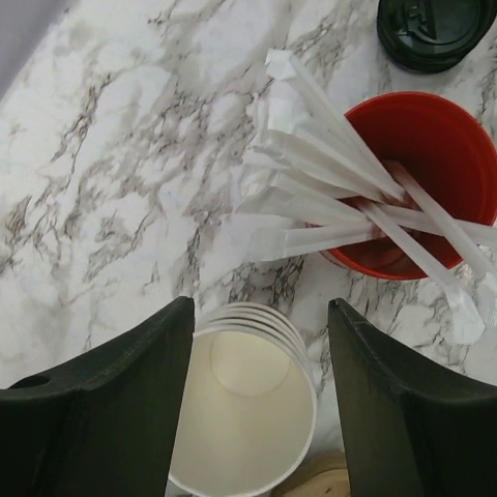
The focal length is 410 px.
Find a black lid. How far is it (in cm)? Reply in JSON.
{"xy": [427, 35], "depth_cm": 33.8}
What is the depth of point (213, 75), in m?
0.38
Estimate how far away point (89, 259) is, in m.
0.39
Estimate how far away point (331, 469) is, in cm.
31.0
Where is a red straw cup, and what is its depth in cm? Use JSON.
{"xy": [420, 129], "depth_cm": 25.7}
